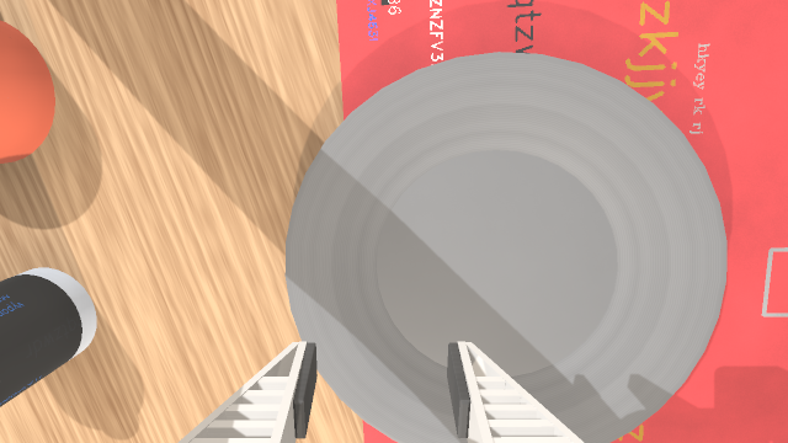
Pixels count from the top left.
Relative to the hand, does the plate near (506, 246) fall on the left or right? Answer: Right.
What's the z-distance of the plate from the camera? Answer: 12.7 in.
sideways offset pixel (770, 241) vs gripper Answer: Right by 8.7 in.
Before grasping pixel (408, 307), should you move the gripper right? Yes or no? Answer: Yes.
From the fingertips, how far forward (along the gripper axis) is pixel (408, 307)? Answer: 8.1 in.
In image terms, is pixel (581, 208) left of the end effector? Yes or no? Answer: No.
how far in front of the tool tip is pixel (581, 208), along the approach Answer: 8.0 in.
